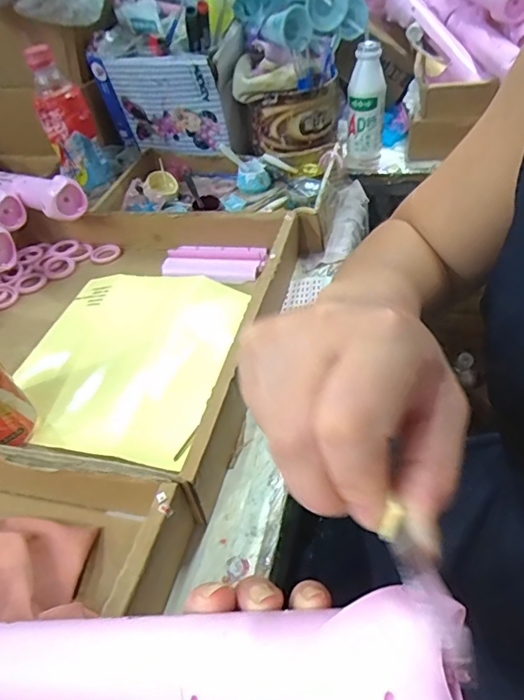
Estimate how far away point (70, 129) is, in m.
0.604
